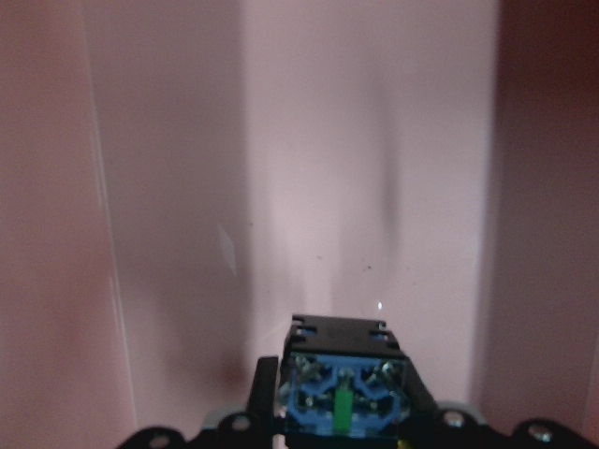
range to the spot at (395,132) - 17.9 cm
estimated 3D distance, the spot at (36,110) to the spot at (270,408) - 11.7 cm
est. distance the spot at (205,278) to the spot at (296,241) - 4.2 cm
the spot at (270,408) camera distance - 12.3 cm
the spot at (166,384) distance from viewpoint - 19.6 cm
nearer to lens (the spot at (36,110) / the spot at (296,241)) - the spot at (36,110)
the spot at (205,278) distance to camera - 18.6 cm
